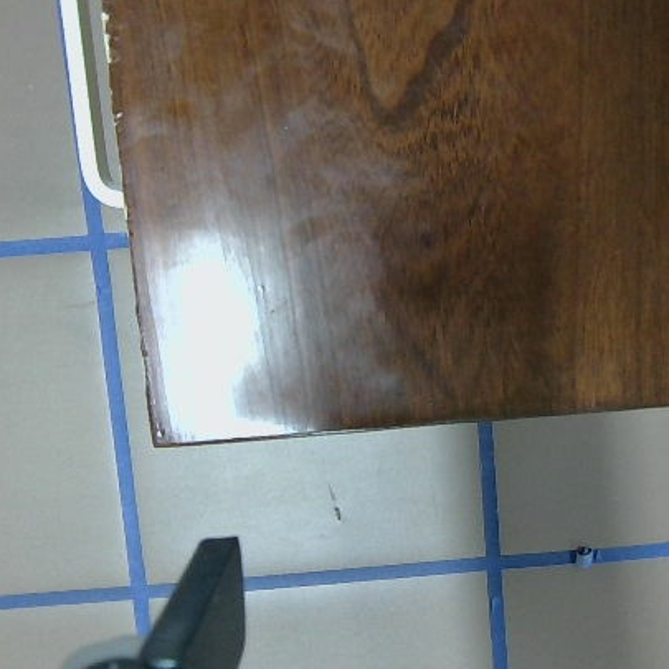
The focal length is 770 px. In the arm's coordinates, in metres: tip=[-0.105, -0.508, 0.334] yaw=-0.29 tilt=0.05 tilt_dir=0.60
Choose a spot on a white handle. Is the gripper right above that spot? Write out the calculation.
White handle: at (78, 45)
Going straight down, the gripper lands at: (436, 401)
Offset right in the image: about -0.145 m
Offset up in the image: about 0.144 m
Image right, in the arm's axes = (cos(yaw), sin(yaw)) = (cos(-0.29), sin(-0.29)) = (0.958, -0.286)
Image up, in the arm's axes = (-sin(yaw), cos(yaw)) = (0.286, 0.958)
Move = offset right * image right + offset up * image up = -0.145 * (0.958, -0.286) + 0.144 * (0.286, 0.958) = (-0.098, 0.179) m
Target = tip + move = (-0.105, -0.508) + (-0.098, 0.179) = (-0.203, -0.329) m
Distance to move = sqrt((-0.098)^2 + 0.179^2) = 0.204 m
Lined up (within 0.02 m)? 0.204 >= 0.02, so no
